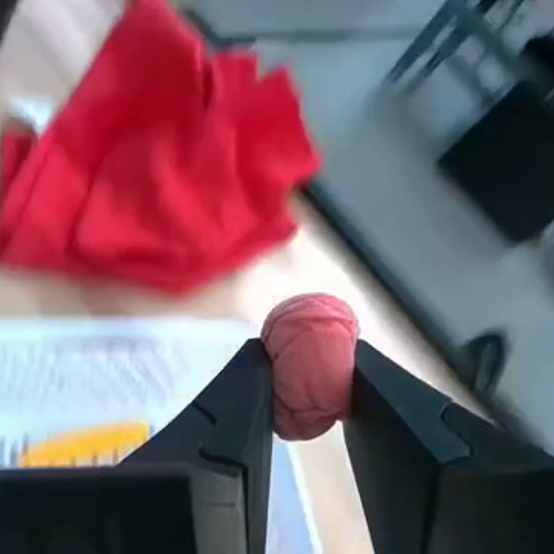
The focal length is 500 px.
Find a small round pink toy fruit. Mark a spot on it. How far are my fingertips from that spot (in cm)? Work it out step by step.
Where the fingertips would meet: at (318, 362), depth ≈ 10.9 cm
Small round pink toy fruit: at (310, 367), depth ≈ 9.4 cm
Ahead = object depth - fingertip depth = 9.4 - 10.9 = -1.5 cm
Right of the fingertips ≈ -0.3 cm
Down from the fingertips ≈ -0.2 cm
Straight-line distance = √(ahead² + right² + down²) = √((-1.5)² + (-0.3)² + (-0.2)²) = 1.5 cm
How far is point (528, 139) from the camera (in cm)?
196.4
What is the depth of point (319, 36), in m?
2.46
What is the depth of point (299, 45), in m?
2.27
